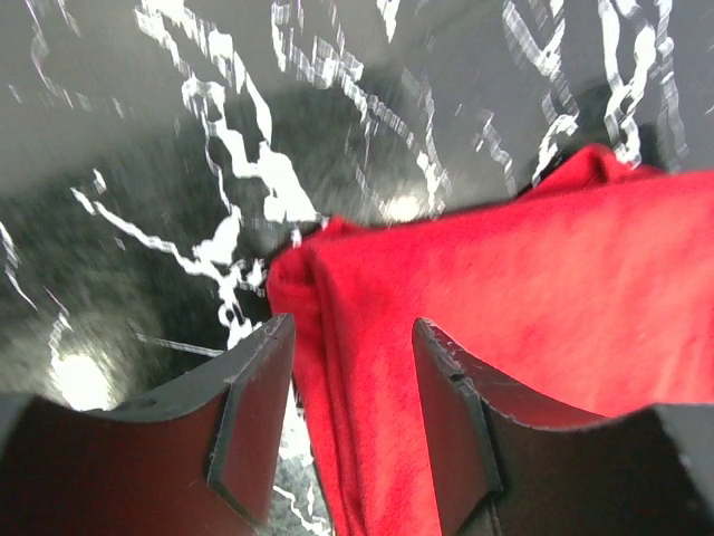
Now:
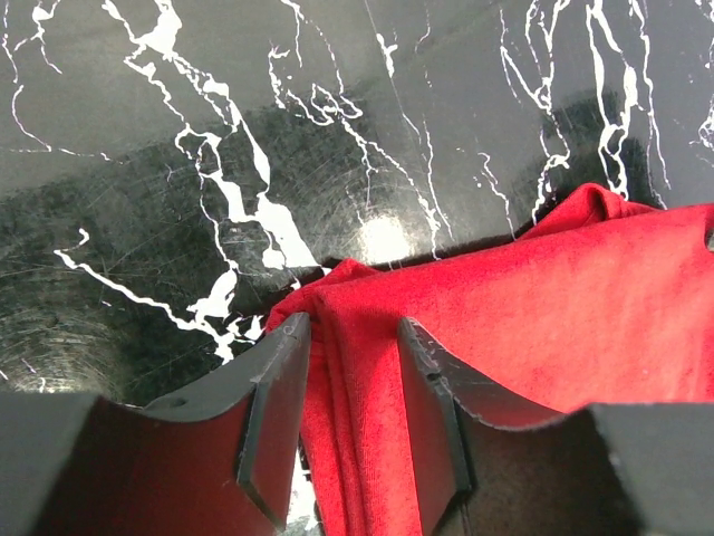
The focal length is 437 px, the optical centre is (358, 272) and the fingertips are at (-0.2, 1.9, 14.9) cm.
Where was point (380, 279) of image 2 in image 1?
[374, 237]
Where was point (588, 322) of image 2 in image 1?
[582, 284]
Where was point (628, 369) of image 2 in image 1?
[624, 332]
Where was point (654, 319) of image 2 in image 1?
[655, 284]
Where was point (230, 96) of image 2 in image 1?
[234, 47]
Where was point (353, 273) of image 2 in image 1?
[347, 230]
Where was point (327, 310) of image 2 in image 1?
[320, 268]
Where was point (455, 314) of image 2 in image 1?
[445, 272]
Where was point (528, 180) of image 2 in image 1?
[530, 140]
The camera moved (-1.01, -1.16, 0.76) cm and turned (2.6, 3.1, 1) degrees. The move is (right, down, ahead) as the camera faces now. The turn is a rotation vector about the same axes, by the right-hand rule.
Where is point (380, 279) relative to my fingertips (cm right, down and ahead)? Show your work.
In image 1: (374, 237)
Lens distortion: small
Without the rotation = (374, 237) rotated by (-2.6, -3.1, -1) degrees = (350, 257)
Shift in x = 350 - 380 = -30 px
Pixels from centre = 350 - 358 = -8 px
Depth = (focal length × move right - pixels from centre × move ahead) / shift = (437 × (-1.01) - (-8) × 0.76) / (-30) = (-441.37 - (-6.08)) / (-30) = -435.29 / (-30) = 14.5 cm
Right of the camera = (x - centre x) × depth / focal length = (380 - 358) × 14.5 / 437 = 0.7 cm
Down from the camera = (y - centre y) × depth / focal length = (279 - 272) × 14.5 / 437 = 0.2 cm
Offset = (right, down, depth) - fingertips = (0.7, 0.2, 14.5) - (-0.2, 1.9, 14.9) = (0.9, -1.7, -0.4) cm
Between the fingers? maybe
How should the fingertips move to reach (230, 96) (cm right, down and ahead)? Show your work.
In image 1: (234, 47)
Lens distortion: small
Without the rotation = (234, 47) rotated by (-2.6, -3.1, -1) degrees = (207, 70)
Shift in y = 70 - 96 = -26 px
Pixels from centre = 70 - 272 = -202 px
Depth = (focal length × move down - pixels from centre × move ahead) / shift = (437 × (-1.16) - (-202) × 0.76) / (-26) = (-506.92 - (-153.52)) / (-26) = -353.4 / (-26) = 13.6 cm
Right of the camera = (x - centre x) × depth / focal length = (230 - 358) × 13.6 / 437 = -4.0 cm
Down from the camera = (y - centre y) × depth / focal length = (96 - 272) × 13.6 / 437 = -5.5 cm
Offset = (right, down, depth) - fingertips = (-4.0, -5.5, 13.6) - (-0.2, 1.9, 14.9) = (-3.8, -7.4, -1.3) cm
Between the fingers? no
